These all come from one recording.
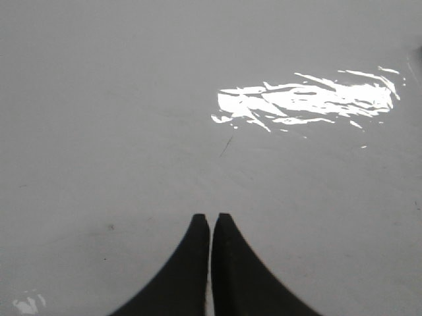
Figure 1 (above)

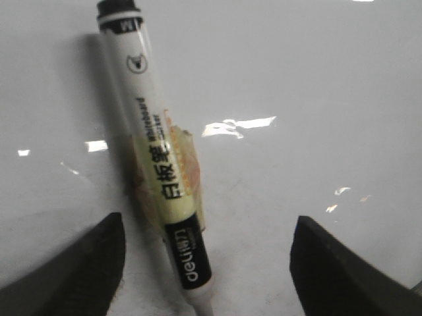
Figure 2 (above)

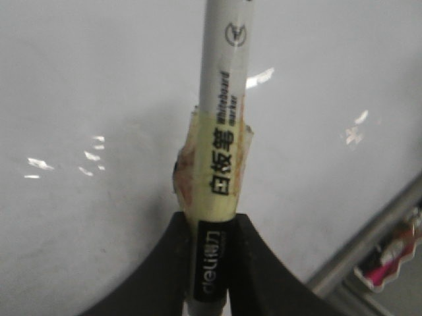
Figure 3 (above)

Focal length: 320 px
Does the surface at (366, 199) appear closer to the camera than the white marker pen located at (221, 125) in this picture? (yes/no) No
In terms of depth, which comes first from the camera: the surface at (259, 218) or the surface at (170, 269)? The surface at (170, 269) sits closer.
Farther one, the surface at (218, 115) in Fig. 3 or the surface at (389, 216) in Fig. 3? It's the surface at (389, 216) in Fig. 3.
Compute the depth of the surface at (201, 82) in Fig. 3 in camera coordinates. It's about 8.7 cm away.
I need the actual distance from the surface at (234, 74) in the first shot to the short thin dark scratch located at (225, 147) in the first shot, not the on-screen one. ~5.7 cm
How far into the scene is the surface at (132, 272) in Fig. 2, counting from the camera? Roughly 13.5 cm from the viewpoint.
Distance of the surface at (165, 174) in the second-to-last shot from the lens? Close to 11.0 cm.
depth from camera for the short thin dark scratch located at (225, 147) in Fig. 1 About 21.2 cm.
